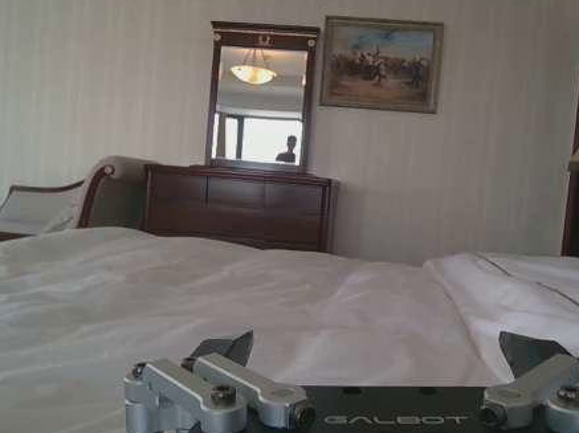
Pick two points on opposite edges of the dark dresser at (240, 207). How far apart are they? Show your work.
True size ≈ 114.6 cm
Edges: (146, 201), (333, 214)
Size in the image = √((333 - 146)² + (214 - 201)²) = 187 px
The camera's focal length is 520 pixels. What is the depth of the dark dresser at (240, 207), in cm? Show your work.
Depth = focal length × true size / size in the image = 520 × 114.6 / 187 = 318.7 cm
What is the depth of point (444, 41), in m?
3.460
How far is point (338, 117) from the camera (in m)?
3.538
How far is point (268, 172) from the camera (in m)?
3.122
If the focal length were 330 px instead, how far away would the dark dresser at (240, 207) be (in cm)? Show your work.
Depth = focal length × true size / size in the image = 330 × 114.6 / 187 = 202.2 cm
